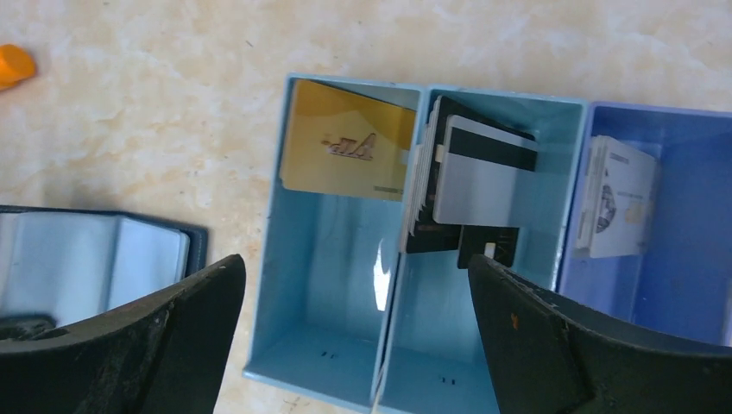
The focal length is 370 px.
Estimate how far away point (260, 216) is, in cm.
27.9
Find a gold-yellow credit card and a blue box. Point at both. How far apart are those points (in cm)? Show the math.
Gold-yellow credit card: pixel (349, 129), depth ≈ 20.4 cm
Blue box: pixel (662, 289), depth ≈ 20.8 cm
Gap in the image plane ≈ 19.7 cm
Depth gap = 20.8 - 20.4 = 0.4 cm
Distance = √(gap in the image plane² + depth gap²) = √(19.7² + 0.4²) = 19.7 cm
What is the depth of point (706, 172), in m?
0.184
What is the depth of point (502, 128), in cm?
20.8
